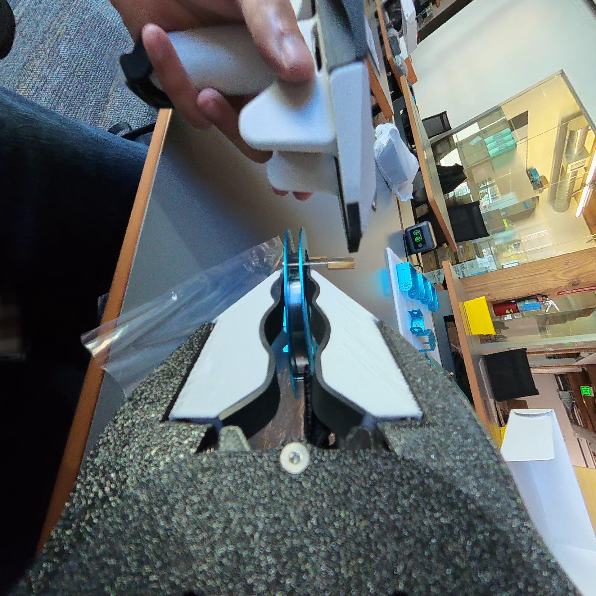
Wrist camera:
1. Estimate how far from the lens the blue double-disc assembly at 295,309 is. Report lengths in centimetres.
Approximately 12 centimetres.
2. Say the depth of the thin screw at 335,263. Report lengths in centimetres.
Estimated at 14 centimetres.
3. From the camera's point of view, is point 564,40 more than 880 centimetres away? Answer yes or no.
no
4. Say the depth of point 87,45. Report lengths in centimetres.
It's roughly 89 centimetres from the lens.
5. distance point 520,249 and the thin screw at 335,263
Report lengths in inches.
The distance is about 195 inches.
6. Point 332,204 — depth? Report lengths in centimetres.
About 37 centimetres.
